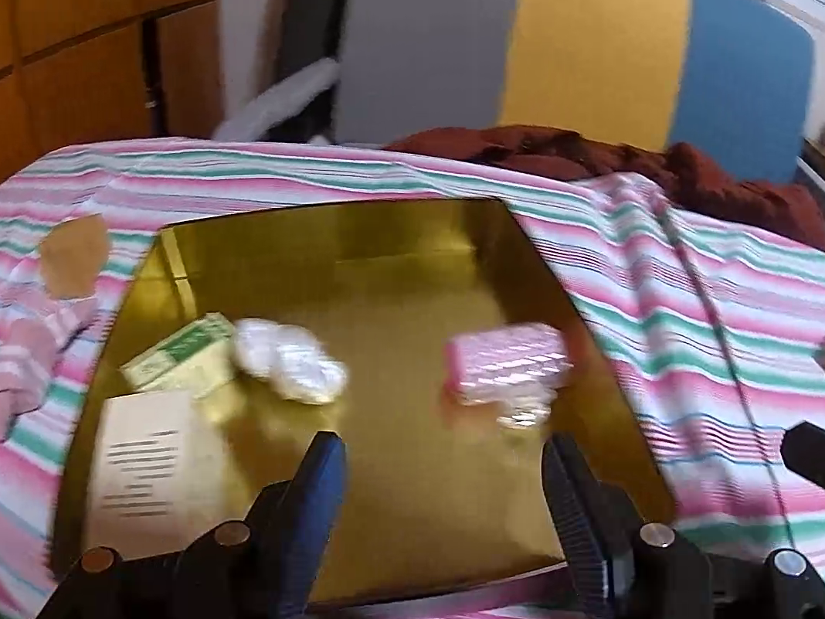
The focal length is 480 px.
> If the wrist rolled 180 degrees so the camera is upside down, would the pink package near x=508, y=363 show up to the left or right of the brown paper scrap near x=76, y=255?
left
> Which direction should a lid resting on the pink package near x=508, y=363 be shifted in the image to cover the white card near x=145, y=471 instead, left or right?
left
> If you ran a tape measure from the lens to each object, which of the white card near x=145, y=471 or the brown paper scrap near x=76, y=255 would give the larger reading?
the brown paper scrap
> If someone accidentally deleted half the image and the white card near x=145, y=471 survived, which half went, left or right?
right
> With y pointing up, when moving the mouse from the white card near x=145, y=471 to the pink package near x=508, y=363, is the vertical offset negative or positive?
positive
